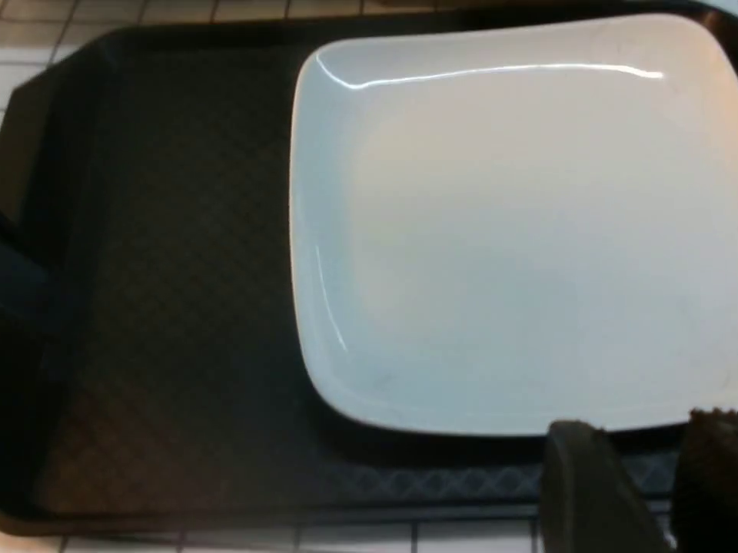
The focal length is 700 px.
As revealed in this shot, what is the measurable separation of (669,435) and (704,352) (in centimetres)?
4.7

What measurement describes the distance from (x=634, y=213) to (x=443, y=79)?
14.0 cm

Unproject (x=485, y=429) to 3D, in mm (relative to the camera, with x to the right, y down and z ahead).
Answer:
(50, 66, 299)

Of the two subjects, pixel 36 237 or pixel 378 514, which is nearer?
pixel 378 514

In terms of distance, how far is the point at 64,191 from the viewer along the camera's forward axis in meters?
0.38

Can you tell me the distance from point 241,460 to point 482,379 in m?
0.11

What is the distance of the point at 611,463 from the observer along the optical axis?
9.4 cm

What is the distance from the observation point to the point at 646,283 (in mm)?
343

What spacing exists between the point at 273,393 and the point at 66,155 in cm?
18.4

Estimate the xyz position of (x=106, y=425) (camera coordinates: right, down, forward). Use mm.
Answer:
(-118, 67, 317)

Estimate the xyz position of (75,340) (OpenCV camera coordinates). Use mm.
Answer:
(-142, 31, 341)

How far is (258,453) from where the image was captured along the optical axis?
1.005 feet

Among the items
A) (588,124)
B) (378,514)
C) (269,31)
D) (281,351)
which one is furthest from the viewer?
(269,31)

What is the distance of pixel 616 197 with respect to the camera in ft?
1.22

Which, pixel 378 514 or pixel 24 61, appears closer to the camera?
pixel 378 514

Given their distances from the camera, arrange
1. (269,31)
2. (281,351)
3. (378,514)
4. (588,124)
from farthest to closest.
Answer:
(269,31), (588,124), (281,351), (378,514)

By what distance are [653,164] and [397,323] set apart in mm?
171

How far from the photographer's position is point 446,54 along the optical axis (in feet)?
1.37

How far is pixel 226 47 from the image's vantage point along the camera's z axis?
0.45 meters

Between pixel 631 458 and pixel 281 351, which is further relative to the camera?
pixel 281 351

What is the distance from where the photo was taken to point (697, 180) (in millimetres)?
375

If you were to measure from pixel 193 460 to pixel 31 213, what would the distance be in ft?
0.50

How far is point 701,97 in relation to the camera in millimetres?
395
